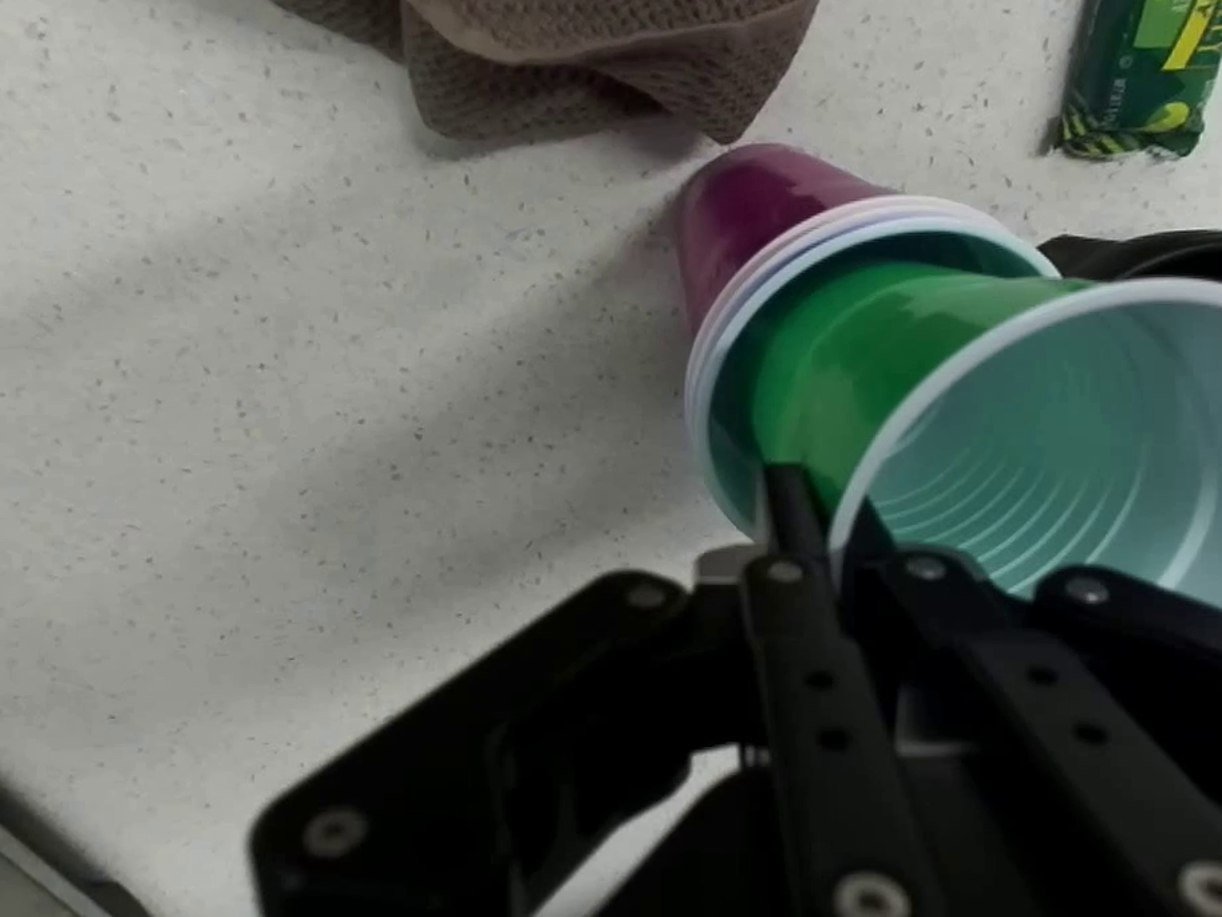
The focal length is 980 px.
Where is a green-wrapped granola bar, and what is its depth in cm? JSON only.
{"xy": [1162, 11], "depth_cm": 29.7}
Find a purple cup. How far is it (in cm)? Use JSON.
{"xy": [763, 185], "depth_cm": 26.6}
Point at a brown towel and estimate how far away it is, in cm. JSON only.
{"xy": [549, 42], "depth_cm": 25.1}
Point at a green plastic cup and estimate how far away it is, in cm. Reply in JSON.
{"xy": [1067, 423], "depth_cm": 22.1}
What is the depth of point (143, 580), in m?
0.386
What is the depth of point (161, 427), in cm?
35.4
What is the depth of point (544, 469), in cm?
38.2
